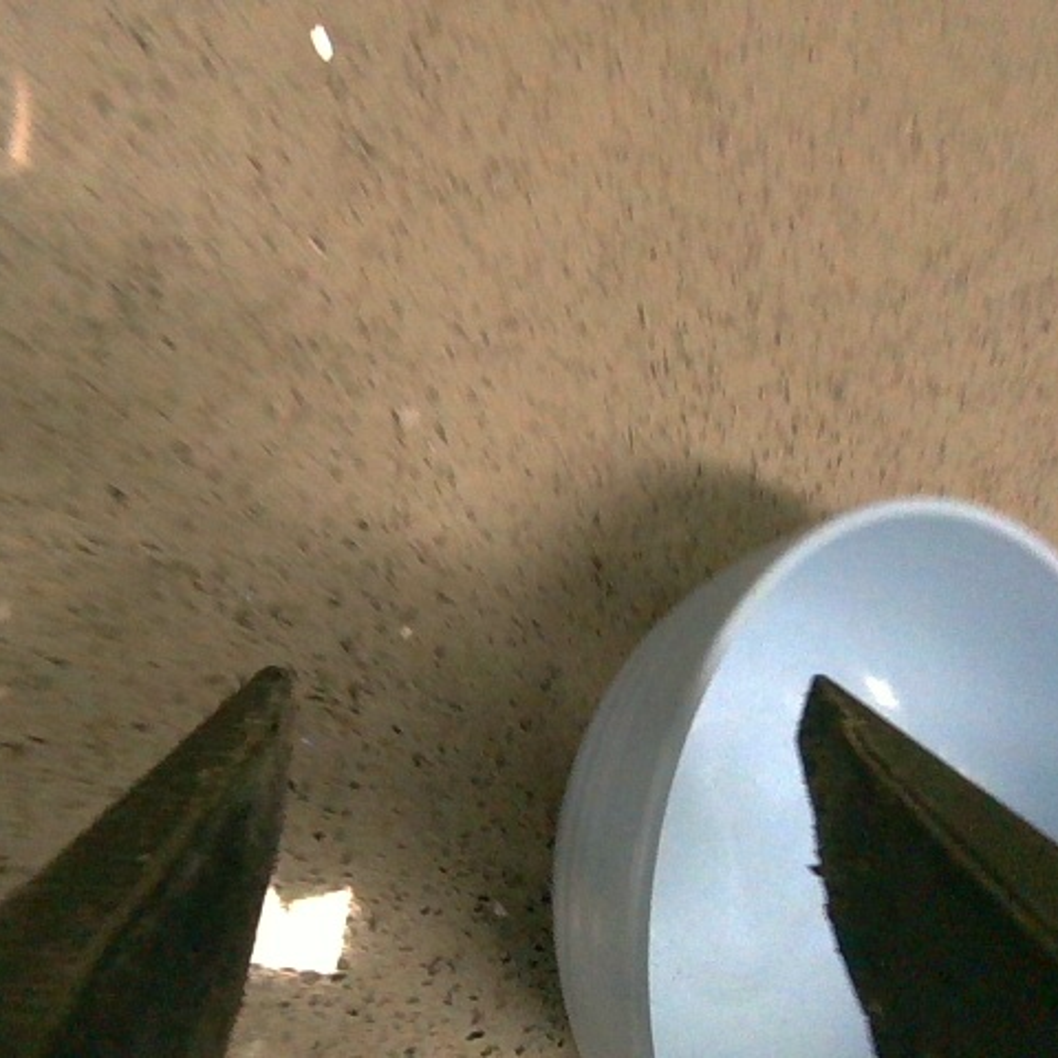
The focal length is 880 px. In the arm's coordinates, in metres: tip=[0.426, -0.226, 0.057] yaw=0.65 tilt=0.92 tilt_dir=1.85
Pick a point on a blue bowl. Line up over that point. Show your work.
Blue bowl: pixel (990, 679)
Spot straight below the gripper: (356, 741)
Offset right in the picture ≈ 0.129 m
Offset up in the picture ≈ 0.018 m
Picture right, in the arm's axes = (cos(yaw), sin(yaw)) = (cos(0.65), sin(0.65)) = (0.796, 0.605)
Picture up, in the arm's axes = (-sin(yaw), cos(yaw)) = (-0.605, 0.796)
Move = offset right × picture right + offset up × picture up = 0.129 × (0.796, 0.605) + 0.018 × (-0.605, 0.796) = (0.092, 0.092) m
Goal = tip + move = (0.426, -0.226) + (0.092, 0.092) = (0.518, -0.134) m
Distance to move = √(0.092² + 0.092²) = 0.130 m
Lined up before moving (within 0.02 m)? 0.130 ≥ 0.02, so no
